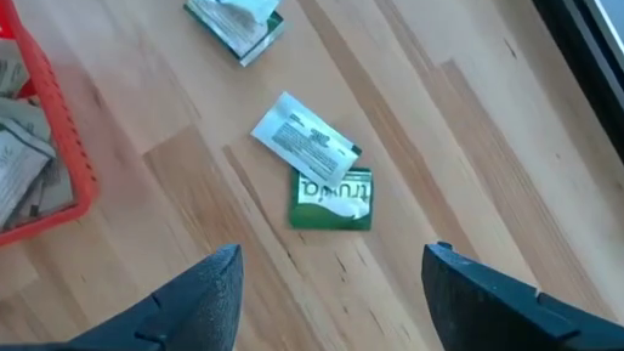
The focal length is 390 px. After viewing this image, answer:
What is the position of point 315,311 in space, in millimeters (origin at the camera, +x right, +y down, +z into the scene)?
(2, 87, 248)

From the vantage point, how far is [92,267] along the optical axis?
0.755 feet

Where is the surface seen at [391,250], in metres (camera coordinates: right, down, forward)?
(0.052, 0.049, 0.256)

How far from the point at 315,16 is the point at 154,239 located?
0.567 feet

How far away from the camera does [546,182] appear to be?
0.272m

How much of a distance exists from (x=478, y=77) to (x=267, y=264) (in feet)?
0.611

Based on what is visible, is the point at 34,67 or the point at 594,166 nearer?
the point at 34,67

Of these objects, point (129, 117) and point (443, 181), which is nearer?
point (129, 117)

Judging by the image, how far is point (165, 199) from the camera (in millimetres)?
238

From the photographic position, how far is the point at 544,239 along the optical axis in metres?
0.270

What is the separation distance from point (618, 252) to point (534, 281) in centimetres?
6.6

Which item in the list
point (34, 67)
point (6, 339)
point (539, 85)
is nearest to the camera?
point (34, 67)

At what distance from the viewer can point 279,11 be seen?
25.2 cm

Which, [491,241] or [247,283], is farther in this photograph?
[491,241]

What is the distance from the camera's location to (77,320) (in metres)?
0.227

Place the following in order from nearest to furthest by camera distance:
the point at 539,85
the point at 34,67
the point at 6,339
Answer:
the point at 34,67 → the point at 6,339 → the point at 539,85

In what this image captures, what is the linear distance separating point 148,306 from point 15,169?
0.596 feet

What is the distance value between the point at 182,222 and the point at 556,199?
9.85 inches

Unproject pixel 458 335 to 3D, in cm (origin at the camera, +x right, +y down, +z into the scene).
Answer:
(3.2, 3.6, 8.6)

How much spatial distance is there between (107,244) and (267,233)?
0.098m

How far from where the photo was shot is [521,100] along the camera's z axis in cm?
27.1

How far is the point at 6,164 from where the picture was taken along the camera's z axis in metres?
0.196

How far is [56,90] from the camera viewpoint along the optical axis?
0.214 metres
